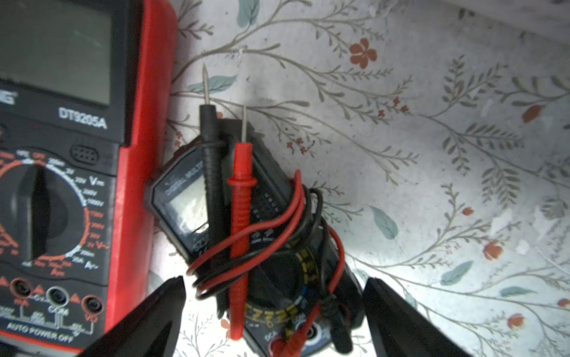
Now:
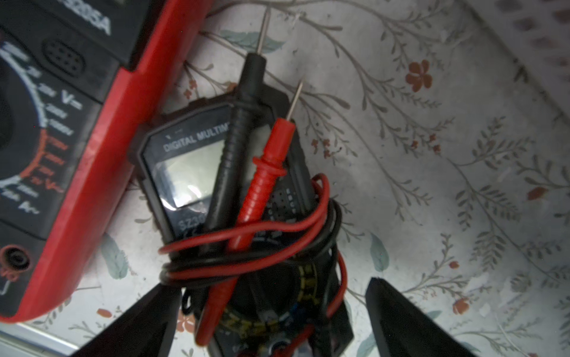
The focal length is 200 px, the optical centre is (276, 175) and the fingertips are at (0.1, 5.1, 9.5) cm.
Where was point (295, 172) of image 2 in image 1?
[267, 178]
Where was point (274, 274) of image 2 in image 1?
[279, 266]
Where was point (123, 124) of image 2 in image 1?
[134, 186]
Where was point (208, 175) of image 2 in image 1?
[202, 203]
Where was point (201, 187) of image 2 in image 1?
[200, 213]
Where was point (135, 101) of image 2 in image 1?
[137, 166]
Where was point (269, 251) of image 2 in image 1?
[265, 247]
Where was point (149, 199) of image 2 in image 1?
[167, 234]
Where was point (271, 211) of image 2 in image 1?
[258, 215]
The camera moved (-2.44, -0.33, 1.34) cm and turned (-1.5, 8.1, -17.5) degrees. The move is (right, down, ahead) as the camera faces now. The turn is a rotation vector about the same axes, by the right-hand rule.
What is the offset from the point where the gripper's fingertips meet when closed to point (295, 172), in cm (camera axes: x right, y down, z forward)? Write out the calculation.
Match in image 1: (267, 178)
Lens distortion: small
Without the rotation = (267, 178) rotated by (1.5, -8.1, 17.5) degrees = (239, 166)
Disparity in x = 239 - 295 = -56 px
Pixels from centre = 239 - 276 = -37 px
Depth = (focal length * move right - pixels from centre * move ahead) / disparity = (200 * (-2.44) - (-37) * 1.34) / (-56) = (-488 - (-49.58)) / (-56) = -438.42 / (-56) = 7.8 cm
Right of the camera = (x - centre x) * depth / focal length = (295 - 276) * 7.8 / 200 = 0.7 cm
Down from the camera = (y - centre y) * depth / focal length = (172 - 175) * 7.8 / 200 = -0.1 cm
Offset = (right, down, depth) - fingertips = (0.7, -0.1, 7.8) - (0.1, 5.1, 9.5) = (0.6, -5.2, -1.7) cm
Between the fingers? no
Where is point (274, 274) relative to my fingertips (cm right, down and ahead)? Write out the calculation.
Match in image 1: (279, 266)
Lens distortion: small
Without the rotation = (279, 266) rotated by (1.5, -8.1, 17.5) degrees = (224, 254)
Disparity in x = 224 - 274 = -50 px
Pixels from centre = 224 - 276 = -52 px
Depth = (focal length * move right - pixels from centre * move ahead) / disparity = (200 * (-2.44) - (-52) * 1.34) / (-50) = (-488 - (-69.68)) / (-50) = -418.32 / (-50) = 8.4 cm
Right of the camera ≈ -0.1 cm
Down from the camera ≈ 3.9 cm
Offset = (right, down, depth) - fingertips = (-0.1, 3.9, 8.4) - (0.1, 5.1, 9.5) = (-0.2, -1.2, -1.1) cm
Between the fingers? maybe
